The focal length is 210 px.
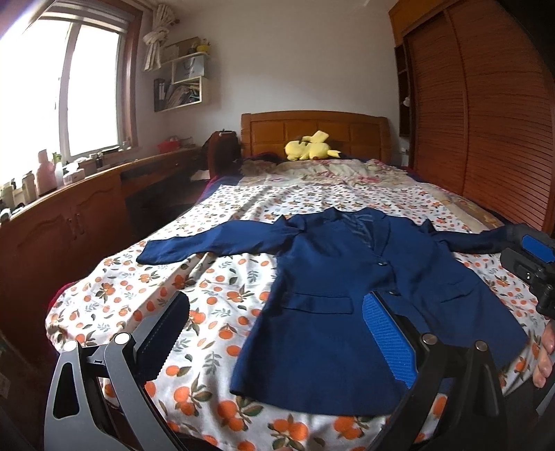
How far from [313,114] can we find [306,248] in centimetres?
178.4

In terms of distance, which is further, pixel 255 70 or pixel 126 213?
pixel 255 70

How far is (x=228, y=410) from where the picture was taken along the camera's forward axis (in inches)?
7.32

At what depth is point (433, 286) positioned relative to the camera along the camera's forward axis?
0.340m

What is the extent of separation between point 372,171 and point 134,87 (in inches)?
88.39

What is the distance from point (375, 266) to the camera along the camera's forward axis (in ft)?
1.420

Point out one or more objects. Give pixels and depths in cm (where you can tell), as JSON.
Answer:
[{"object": "wooden desk", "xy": [69, 215]}, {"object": "navy blue blazer", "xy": [333, 295], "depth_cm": 38.3}, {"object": "yellow plush toy", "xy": [308, 151], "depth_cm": 173.4}, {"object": "orange-print bedsheet", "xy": [208, 288], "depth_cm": 42.4}, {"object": "slatted wardrobe", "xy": [485, 121]}]

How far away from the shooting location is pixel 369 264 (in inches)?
17.59

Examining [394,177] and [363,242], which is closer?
[363,242]

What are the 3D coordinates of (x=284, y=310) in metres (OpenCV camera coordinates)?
(0.014, 0.133, 0.354)

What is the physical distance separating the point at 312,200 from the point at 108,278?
2.708 ft

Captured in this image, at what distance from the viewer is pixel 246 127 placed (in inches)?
74.91

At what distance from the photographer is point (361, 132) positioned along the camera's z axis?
1.809 metres

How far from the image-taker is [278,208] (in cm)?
85.5

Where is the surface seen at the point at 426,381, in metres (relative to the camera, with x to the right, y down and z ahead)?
(0.048, 0.047, 0.043)

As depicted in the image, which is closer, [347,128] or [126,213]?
[126,213]

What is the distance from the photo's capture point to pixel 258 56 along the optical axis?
1615mm

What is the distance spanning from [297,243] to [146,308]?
0.383 metres
